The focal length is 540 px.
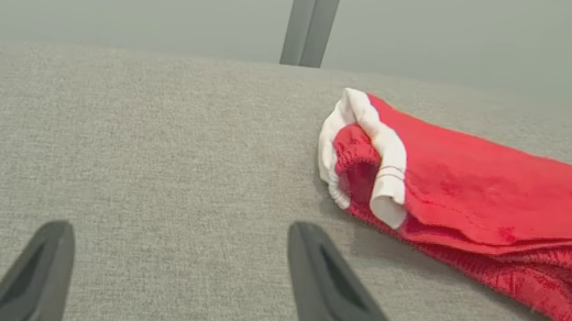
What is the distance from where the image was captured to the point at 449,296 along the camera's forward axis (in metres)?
0.274

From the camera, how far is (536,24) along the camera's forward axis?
90.6 cm

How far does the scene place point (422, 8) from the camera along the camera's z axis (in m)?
0.859

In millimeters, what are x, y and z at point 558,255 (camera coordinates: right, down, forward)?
(121, 44, 271)

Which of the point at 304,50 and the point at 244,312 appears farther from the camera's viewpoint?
the point at 304,50

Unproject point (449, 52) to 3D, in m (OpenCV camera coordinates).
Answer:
(0.240, -0.162, 0.906)

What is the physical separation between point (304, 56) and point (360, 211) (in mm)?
591

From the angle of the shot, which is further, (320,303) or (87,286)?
(87,286)

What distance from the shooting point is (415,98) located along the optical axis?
1.616ft

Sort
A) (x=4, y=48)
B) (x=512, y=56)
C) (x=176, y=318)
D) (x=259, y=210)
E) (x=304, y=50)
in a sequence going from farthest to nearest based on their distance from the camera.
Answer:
1. (x=512, y=56)
2. (x=304, y=50)
3. (x=4, y=48)
4. (x=259, y=210)
5. (x=176, y=318)

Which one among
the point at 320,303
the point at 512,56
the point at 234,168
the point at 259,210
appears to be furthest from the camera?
the point at 512,56

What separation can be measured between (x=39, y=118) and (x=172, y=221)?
0.129 meters

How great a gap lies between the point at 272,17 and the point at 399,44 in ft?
0.669

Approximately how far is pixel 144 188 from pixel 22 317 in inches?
8.59

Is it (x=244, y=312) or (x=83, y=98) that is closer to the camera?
(x=244, y=312)

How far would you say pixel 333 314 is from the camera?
0.084 m

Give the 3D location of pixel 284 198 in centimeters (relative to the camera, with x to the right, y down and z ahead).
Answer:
(-0.1, 2.1, 30.9)

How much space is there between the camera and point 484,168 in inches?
12.11

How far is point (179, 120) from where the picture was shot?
0.360 metres

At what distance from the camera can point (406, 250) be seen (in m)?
0.295

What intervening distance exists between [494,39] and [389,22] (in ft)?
0.540

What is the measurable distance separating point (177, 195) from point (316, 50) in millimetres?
607

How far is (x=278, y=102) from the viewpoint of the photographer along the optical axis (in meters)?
0.421
